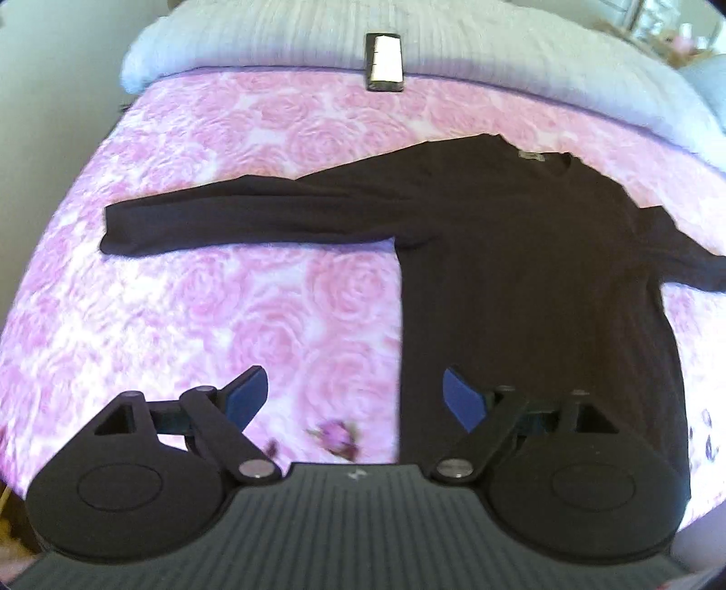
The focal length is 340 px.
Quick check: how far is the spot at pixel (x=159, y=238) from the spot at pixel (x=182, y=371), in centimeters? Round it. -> 20 centimeters
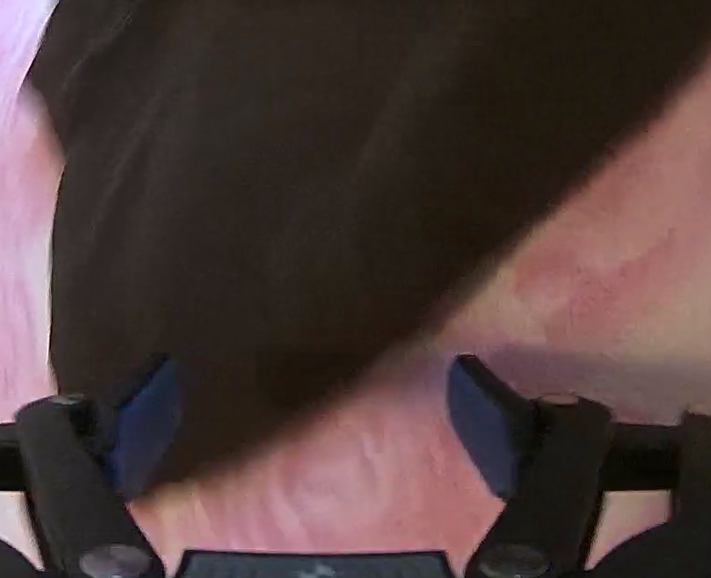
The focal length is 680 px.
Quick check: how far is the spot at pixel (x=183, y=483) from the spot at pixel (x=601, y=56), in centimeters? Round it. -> 20 centimeters
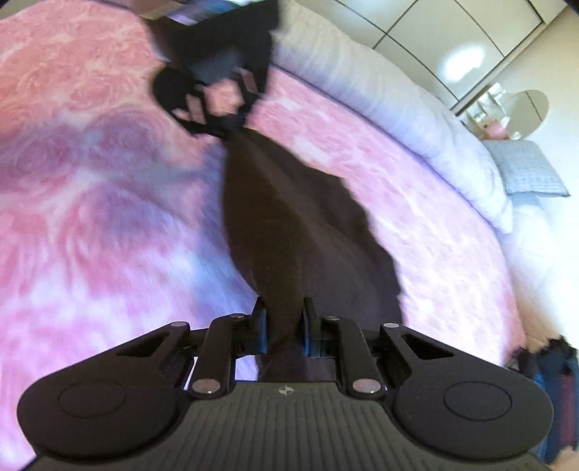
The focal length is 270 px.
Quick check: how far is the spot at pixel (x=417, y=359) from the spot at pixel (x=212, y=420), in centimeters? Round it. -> 6 centimeters
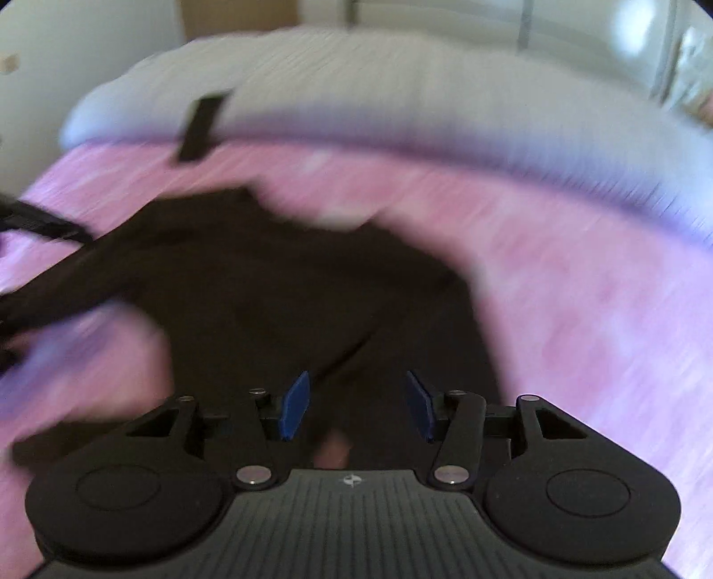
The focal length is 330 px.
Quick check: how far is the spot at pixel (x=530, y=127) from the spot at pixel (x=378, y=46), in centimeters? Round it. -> 35 centimeters
